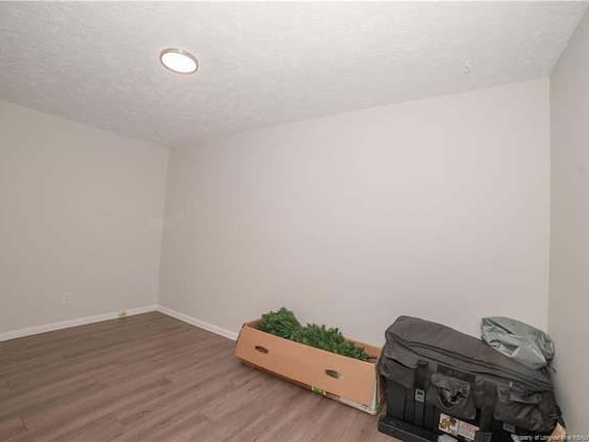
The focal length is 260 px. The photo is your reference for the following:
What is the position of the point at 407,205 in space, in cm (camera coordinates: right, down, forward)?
(91, -12, 212)

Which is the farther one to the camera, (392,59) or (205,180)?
(205,180)

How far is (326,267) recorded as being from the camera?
247 centimetres

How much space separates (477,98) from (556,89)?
16.5 inches

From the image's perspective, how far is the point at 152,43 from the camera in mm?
1601

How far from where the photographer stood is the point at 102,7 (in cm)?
136

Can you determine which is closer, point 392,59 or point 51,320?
point 392,59

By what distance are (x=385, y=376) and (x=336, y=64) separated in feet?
6.79

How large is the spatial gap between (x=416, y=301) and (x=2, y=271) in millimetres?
3993

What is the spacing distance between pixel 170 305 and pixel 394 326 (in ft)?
10.5

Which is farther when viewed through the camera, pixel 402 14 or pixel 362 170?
pixel 362 170

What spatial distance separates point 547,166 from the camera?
167 centimetres

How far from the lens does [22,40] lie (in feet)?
5.42

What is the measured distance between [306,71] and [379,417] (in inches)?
96.9

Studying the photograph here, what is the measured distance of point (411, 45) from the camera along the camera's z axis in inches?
59.4

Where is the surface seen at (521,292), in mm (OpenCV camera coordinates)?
(1473, 462, 1705)

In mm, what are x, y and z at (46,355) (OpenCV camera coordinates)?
(-2320, 1253, 2422)

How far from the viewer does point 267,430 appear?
1.66 m

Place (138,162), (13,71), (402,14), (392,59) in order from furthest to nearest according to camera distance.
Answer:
(138,162) > (13,71) > (392,59) > (402,14)

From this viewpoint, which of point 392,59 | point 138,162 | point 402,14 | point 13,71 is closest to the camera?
point 402,14

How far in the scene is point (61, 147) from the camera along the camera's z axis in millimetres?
2993

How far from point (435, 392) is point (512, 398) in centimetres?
36

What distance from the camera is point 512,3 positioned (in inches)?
47.9
